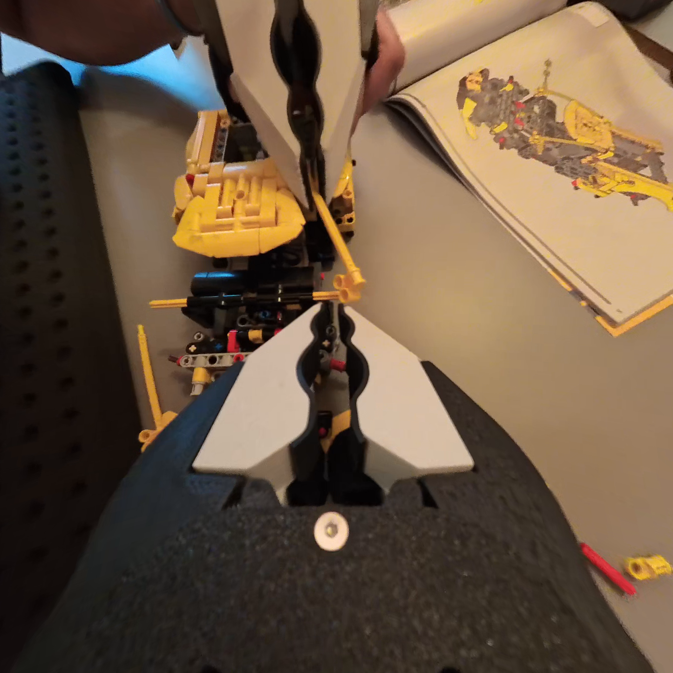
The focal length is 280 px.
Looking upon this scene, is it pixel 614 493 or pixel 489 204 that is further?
pixel 489 204

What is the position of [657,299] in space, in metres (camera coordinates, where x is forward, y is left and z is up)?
(0.177, -0.201, 0.023)

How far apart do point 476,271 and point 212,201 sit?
0.173 meters

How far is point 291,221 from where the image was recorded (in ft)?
0.475

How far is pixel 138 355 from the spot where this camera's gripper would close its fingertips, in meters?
0.150

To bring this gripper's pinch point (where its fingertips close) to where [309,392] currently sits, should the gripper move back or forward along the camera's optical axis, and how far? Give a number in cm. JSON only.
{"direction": "back", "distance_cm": 5.7}

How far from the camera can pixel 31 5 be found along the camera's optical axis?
0.810 feet

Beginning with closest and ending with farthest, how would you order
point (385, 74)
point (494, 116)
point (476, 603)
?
point (476, 603), point (385, 74), point (494, 116)

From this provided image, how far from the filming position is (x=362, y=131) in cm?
25.4

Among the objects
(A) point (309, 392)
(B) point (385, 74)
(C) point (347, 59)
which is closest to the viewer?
(A) point (309, 392)

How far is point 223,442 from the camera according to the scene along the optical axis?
69mm

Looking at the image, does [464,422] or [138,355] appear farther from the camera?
[138,355]

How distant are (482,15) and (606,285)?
0.253m

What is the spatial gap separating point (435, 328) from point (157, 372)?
0.191m

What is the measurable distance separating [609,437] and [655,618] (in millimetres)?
78

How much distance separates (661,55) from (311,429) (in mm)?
439

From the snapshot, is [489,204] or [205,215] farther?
[489,204]

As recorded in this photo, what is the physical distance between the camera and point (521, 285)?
0.627 feet

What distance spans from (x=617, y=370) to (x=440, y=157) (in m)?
0.200

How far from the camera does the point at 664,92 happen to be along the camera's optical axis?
0.759ft

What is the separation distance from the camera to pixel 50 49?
0.907 feet

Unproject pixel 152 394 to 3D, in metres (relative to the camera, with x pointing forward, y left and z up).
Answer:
(0.183, 0.120, -0.038)

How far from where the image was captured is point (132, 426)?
17.6 cm

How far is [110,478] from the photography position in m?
0.157

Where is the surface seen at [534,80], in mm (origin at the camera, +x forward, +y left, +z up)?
(233, -164, 211)

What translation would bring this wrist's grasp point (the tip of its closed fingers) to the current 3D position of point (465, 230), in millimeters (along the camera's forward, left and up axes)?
(57, -96, 63)

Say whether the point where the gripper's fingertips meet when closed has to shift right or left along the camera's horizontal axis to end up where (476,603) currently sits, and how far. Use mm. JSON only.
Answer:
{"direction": "right", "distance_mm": 22}
